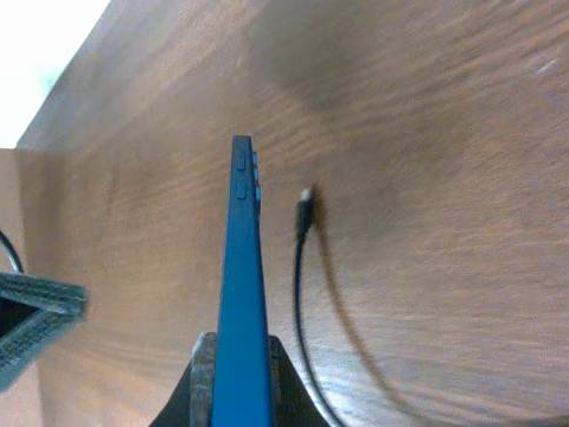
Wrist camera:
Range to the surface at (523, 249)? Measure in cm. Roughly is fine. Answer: Roughly 16cm from the viewpoint.
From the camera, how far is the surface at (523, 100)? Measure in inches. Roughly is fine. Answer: Around 6in.
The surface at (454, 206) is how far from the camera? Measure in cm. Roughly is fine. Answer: Roughly 18cm.
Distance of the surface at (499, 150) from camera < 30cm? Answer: Yes
